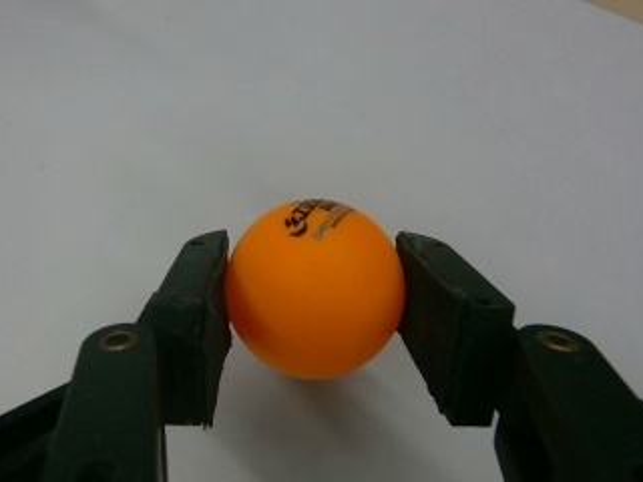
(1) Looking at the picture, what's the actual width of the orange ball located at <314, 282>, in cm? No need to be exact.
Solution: 3 centimetres
